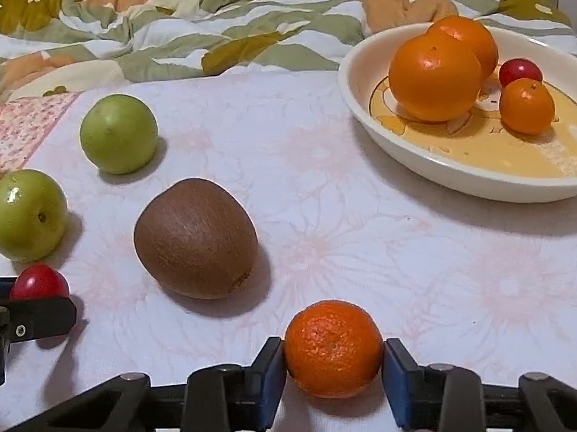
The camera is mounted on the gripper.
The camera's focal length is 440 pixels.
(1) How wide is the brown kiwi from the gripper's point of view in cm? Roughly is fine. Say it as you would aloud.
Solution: Five centimetres.
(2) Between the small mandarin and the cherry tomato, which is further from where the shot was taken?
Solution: The cherry tomato.
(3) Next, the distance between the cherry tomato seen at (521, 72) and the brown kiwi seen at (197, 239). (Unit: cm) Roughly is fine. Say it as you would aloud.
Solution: Twenty-four centimetres.
